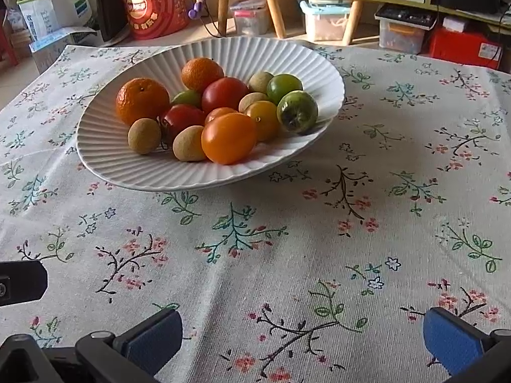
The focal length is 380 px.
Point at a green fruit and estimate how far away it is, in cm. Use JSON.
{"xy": [298, 112], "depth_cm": 22.5}
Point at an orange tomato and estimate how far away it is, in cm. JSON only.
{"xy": [228, 137], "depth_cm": 22.3}
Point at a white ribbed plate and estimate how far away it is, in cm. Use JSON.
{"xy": [103, 149], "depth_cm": 24.0}
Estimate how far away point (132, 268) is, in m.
0.22
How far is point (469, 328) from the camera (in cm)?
10.2
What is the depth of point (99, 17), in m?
1.11
